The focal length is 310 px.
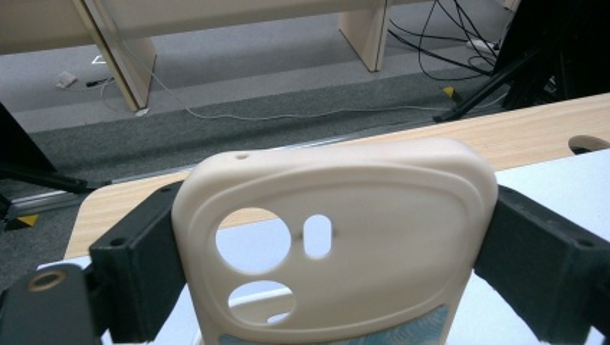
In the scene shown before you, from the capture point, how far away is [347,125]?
55.18 inches

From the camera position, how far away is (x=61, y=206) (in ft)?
3.782

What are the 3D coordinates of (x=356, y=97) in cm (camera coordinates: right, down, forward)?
(25.4, -37.2, 153.0)

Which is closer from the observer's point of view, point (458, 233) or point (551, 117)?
point (458, 233)

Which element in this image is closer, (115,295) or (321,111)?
(115,295)

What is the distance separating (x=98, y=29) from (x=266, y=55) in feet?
2.816

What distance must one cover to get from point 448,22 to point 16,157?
2.295m

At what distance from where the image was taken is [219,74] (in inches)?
67.61

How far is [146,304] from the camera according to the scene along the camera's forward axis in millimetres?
67

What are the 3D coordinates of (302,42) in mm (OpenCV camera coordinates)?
(-8, -805, 1920)

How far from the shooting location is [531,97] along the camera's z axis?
126.5 centimetres

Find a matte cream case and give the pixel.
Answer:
(334,237)

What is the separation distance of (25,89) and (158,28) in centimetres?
98.2

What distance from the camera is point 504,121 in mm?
384

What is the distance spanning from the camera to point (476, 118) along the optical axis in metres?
0.389

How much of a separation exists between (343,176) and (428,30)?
217.3 centimetres

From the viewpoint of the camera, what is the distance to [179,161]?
4.261 ft

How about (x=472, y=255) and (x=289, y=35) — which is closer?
(x=472, y=255)
